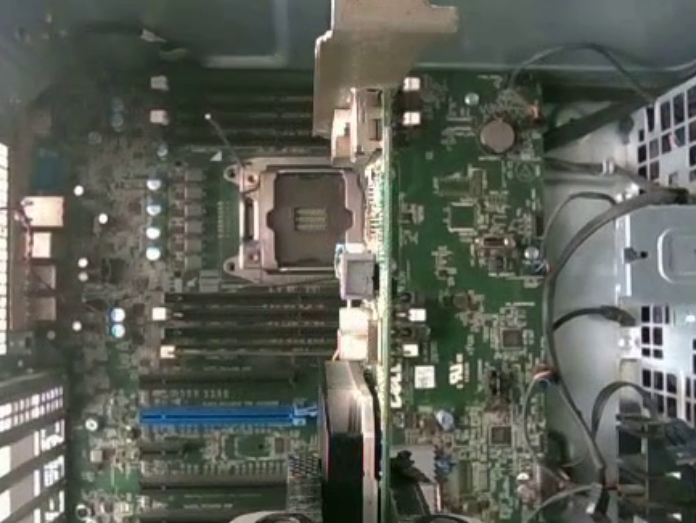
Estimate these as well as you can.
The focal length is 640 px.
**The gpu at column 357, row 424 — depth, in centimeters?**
13.4 cm

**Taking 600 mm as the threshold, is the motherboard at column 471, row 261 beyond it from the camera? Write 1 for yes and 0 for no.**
0

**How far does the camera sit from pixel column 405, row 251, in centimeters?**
38.3 cm

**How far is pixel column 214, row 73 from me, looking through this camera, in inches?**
15.0 in

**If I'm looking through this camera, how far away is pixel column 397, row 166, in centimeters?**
38.6 cm

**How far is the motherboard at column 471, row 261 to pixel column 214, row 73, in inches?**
7.5 in

